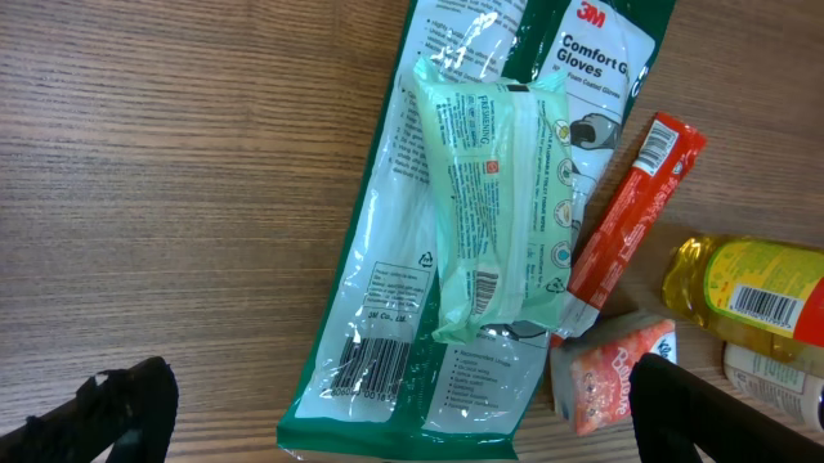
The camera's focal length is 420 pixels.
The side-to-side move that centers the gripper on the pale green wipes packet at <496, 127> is 1.4 in right.
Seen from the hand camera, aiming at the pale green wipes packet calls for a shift up.
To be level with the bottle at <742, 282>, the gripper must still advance 4.9 in.
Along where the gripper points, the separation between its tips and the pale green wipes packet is 4.3 in.
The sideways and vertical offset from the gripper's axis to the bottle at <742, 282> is 7.2 in right and 2.1 in down.
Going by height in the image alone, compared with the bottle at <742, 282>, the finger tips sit lower.
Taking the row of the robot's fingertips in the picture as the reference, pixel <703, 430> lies below it.
